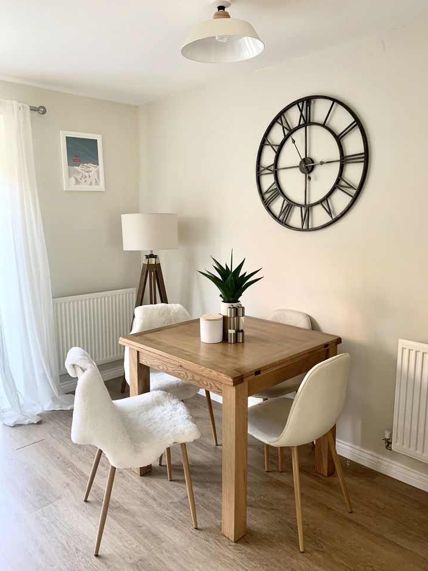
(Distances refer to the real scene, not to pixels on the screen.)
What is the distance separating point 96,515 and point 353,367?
1642 mm

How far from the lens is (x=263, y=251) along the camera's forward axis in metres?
3.08

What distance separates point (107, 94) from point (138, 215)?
110cm

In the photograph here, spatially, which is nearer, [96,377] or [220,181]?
[96,377]

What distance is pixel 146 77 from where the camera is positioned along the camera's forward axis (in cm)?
312

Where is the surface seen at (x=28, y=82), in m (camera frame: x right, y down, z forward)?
(-1.36, -1.48, 3.22)

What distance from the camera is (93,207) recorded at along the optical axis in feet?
12.2

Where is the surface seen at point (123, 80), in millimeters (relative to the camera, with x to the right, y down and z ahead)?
(-661, -1489, 3199)

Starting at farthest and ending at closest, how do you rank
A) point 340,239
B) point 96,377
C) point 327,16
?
point 340,239 → point 327,16 → point 96,377

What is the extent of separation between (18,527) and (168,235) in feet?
6.81

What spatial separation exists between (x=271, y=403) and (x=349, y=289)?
840mm

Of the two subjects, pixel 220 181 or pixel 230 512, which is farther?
pixel 220 181

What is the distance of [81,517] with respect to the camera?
7.11ft

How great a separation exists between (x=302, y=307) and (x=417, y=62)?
1.51 meters

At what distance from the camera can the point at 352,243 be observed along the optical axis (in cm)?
258

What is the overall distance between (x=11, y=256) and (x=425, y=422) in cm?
286

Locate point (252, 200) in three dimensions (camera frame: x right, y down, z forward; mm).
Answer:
(271, -604, 3111)

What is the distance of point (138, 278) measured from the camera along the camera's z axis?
4139 mm

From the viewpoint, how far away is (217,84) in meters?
3.24

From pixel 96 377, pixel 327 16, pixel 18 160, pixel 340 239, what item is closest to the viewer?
pixel 96 377

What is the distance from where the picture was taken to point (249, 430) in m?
2.13

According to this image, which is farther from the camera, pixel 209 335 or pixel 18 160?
pixel 18 160

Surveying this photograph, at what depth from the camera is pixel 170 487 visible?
2.42 m
